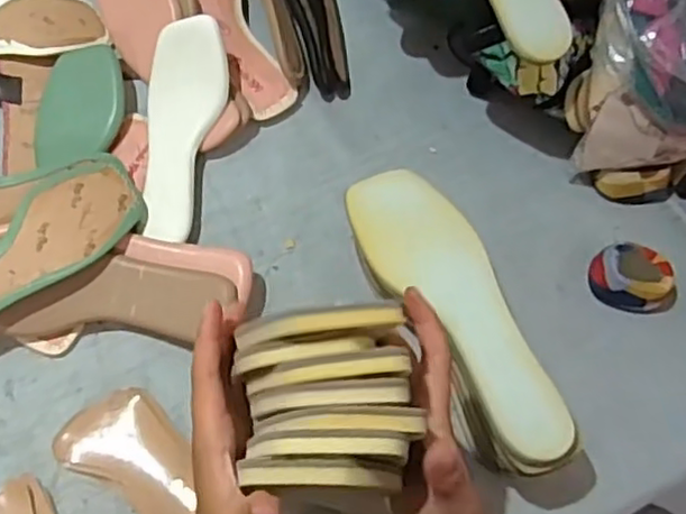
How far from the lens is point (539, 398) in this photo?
0.543m

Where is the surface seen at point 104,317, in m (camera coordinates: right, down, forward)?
(-0.203, 0.050, 0.616)

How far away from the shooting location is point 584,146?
675 millimetres

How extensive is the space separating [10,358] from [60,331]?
47mm

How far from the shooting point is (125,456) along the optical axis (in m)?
0.561

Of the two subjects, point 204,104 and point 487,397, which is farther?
point 204,104

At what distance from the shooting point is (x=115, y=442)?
56.3 centimetres

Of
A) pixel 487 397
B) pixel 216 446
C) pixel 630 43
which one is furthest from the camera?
pixel 630 43

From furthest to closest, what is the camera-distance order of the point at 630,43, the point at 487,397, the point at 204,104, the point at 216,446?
the point at 204,104, the point at 630,43, the point at 487,397, the point at 216,446

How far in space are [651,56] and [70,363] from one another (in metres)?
0.533

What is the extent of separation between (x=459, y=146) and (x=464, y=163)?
0.063ft

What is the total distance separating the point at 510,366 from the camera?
0.553 metres

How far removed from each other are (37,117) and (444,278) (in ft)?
1.391

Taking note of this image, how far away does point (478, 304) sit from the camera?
1.864 ft

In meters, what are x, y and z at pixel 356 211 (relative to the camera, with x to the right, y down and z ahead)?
(0.009, -0.038, 0.600)

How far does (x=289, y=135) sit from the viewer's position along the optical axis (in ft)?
2.395

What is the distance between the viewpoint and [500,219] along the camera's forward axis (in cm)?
70.1

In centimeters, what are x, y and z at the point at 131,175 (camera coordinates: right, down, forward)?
(-20.1, -7.8, 67.9)

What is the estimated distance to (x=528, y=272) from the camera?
681 millimetres

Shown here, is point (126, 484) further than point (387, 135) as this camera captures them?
No

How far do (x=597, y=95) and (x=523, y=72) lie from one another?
69 mm

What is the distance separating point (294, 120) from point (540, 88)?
23.7 centimetres
